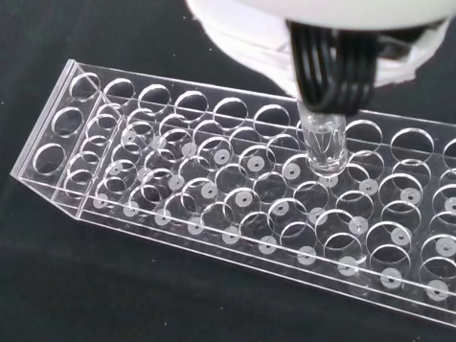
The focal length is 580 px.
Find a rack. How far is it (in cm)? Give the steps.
Location: (270, 199)
Endpoints: (241, 265), (272, 94)
Size in the image = √((272 − 241)² + (265 − 94)²) = 174 px
Real size ≈ 10.1 cm
Depth = focal length × real size / size in the image = 580 × 10.1 / 174 = 33.7 cm
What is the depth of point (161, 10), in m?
0.431
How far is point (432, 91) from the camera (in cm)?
35.0
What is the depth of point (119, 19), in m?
0.437
